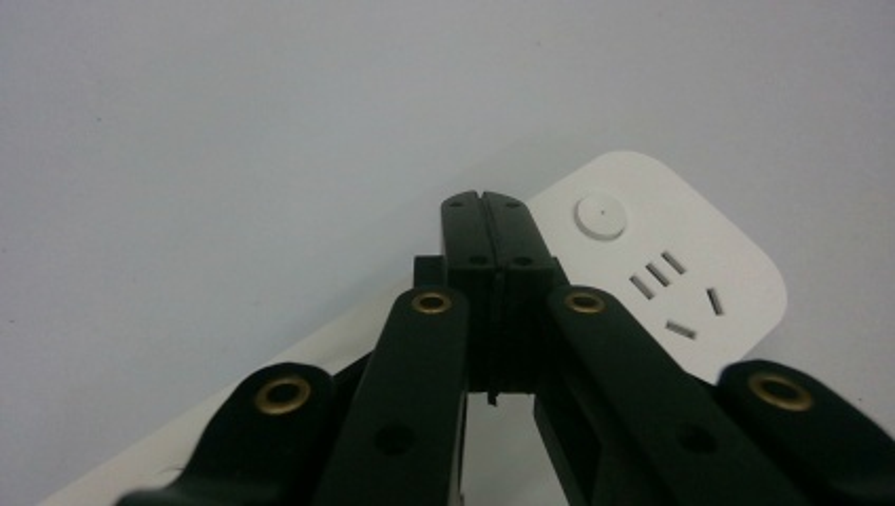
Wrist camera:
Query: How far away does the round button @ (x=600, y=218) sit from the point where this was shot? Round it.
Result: 13 centimeters or so.
